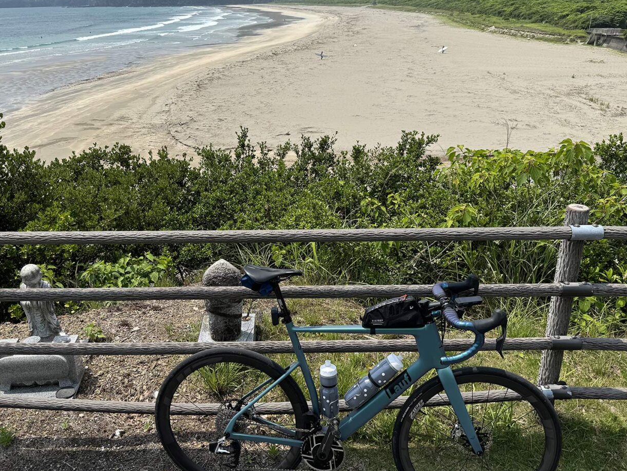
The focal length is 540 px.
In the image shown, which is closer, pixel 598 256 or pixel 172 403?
pixel 172 403

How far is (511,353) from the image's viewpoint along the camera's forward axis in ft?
13.8

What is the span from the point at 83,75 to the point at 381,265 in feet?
97.3

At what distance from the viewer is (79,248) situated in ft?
18.7

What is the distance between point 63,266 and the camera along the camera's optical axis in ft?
17.9

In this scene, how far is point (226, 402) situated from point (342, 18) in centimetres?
8040

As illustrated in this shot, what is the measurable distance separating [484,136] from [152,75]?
1970 cm

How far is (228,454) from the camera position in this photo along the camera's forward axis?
2.93m

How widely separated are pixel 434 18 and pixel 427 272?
72185 millimetres

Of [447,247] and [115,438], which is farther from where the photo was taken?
[447,247]

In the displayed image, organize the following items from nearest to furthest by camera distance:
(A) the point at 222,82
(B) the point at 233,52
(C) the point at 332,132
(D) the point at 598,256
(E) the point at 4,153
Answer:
(D) the point at 598,256 < (E) the point at 4,153 < (C) the point at 332,132 < (A) the point at 222,82 < (B) the point at 233,52

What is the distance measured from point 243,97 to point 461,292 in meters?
20.9

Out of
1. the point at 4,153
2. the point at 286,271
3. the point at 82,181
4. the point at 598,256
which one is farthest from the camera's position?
the point at 82,181

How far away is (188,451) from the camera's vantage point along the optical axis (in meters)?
3.27

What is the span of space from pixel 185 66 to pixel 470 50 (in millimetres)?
18202

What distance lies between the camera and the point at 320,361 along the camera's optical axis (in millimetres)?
4121

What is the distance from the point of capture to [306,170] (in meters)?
8.86

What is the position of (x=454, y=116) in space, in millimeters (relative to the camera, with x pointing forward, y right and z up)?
(18456, 4796, 4055)

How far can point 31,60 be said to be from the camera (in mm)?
36553

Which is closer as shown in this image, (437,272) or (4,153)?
(437,272)

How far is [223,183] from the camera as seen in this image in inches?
300

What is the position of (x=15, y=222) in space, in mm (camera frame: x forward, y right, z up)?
(5747, -3229, 143)

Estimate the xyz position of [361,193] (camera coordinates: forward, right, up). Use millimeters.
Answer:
(6537, 574, 504)
